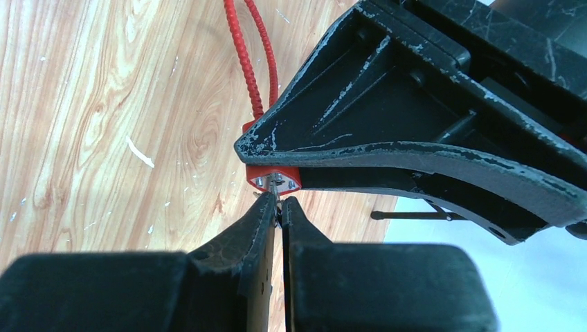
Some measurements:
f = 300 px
1. Need to know if point x=147, y=207 is further from the camera than point x=74, y=57. True or false?
True
2. what depth is point x=124, y=34 at
[centimeters] Just the number.
21
3. What distance is point x=556, y=223 from the camera at? [centimeters] Just the number.
8
4. Is it more than 97cm from the camera to point x=336, y=199? True or false?
False
5. Given point x=484, y=204 and point x=156, y=210, return the one closer to the camera.
point x=484, y=204
6. If I drew a straight line from point x=336, y=199 to point x=156, y=210, how long would it be? [centimeters] Just the number.
30
7. Report the point-to-point distance between point x=74, y=57 and point x=556, y=223. [centimeters] Just the number.
26
